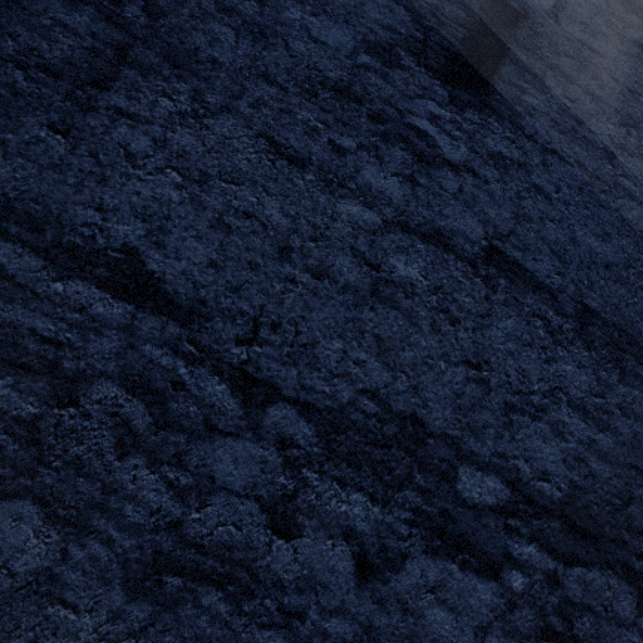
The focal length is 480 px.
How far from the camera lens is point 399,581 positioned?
59.5 inches

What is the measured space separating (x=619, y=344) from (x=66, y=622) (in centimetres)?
237

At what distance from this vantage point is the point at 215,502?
1490mm

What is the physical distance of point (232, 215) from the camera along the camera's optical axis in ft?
6.28

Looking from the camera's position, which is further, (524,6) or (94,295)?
(524,6)

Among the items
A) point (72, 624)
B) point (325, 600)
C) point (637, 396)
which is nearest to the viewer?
point (72, 624)

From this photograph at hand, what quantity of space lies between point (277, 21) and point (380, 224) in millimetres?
1091

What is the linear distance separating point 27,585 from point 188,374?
29.0 inches

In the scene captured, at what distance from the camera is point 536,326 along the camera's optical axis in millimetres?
2052

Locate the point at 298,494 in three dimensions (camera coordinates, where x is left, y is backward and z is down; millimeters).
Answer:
(75, -1554, 586)

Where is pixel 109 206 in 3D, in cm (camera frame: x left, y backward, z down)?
(75, -181, -40)

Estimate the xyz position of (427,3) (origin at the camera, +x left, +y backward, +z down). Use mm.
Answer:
(-576, -2688, -1664)

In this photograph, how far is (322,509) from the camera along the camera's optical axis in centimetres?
155

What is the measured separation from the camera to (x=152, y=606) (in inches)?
52.9

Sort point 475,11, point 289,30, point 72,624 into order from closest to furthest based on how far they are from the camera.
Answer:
point 72,624, point 289,30, point 475,11

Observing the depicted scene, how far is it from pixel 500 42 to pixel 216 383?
245 centimetres

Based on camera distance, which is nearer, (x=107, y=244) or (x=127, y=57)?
(x=107, y=244)

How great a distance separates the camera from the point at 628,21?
3.14m

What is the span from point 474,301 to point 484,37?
5.27ft

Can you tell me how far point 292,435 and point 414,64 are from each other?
1949 millimetres

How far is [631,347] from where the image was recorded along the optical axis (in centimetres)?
214

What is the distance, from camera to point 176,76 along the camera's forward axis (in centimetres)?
210

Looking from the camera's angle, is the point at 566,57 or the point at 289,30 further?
the point at 566,57
